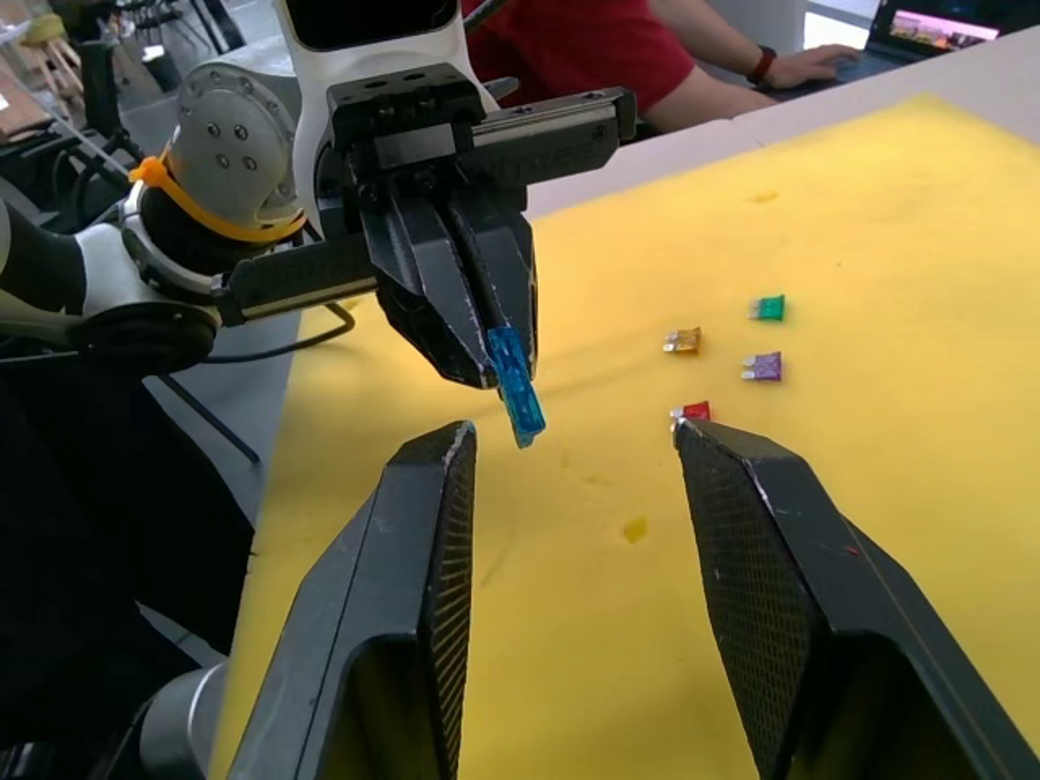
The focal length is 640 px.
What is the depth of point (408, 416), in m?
0.358
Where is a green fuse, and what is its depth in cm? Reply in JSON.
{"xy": [767, 307], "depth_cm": 35.1}
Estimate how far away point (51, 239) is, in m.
0.286
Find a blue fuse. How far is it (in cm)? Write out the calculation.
Pixel: (507, 348)
Edges: (500, 328), (532, 442)
Apparent size = √((532 - 500)² + (442 - 328)²) = 118 px
Real size ≈ 2.1 cm
Depth = focal length × real size / apparent size = 640 × 2.1 / 118 = 11.4 cm
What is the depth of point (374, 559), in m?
0.066
